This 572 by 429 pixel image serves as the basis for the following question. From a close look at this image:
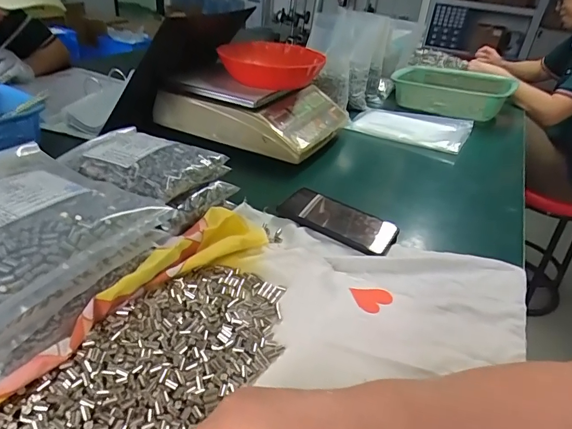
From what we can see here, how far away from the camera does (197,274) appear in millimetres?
456

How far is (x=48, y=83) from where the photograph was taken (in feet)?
3.15

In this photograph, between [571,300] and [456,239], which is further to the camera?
[571,300]

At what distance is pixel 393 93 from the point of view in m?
1.10

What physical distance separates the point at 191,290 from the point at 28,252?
16.0 cm

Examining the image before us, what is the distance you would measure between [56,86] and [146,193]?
0.69 metres

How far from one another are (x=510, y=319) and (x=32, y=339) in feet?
1.52

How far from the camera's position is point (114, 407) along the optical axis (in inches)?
12.02

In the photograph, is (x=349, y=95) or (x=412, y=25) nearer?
(x=349, y=95)

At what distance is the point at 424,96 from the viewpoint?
1033 mm

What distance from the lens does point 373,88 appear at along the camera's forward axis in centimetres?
109.6

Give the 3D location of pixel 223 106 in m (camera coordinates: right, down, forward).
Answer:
(-0.110, -0.192, 0.716)

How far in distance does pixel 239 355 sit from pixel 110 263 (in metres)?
0.15

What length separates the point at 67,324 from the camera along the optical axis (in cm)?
35.7

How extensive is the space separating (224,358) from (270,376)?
1.79 inches

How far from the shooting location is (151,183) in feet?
1.49

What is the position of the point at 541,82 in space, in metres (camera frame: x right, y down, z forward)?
(0.882, -0.455, 1.398)

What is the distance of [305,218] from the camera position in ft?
1.85

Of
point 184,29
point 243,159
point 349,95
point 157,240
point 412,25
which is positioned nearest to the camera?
point 157,240

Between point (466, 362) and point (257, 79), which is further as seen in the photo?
point (257, 79)

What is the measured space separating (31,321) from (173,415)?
0.14 metres

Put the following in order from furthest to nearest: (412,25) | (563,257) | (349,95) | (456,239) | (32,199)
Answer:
(563,257)
(412,25)
(349,95)
(456,239)
(32,199)

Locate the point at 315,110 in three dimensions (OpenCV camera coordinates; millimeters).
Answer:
(58, -209, 813)
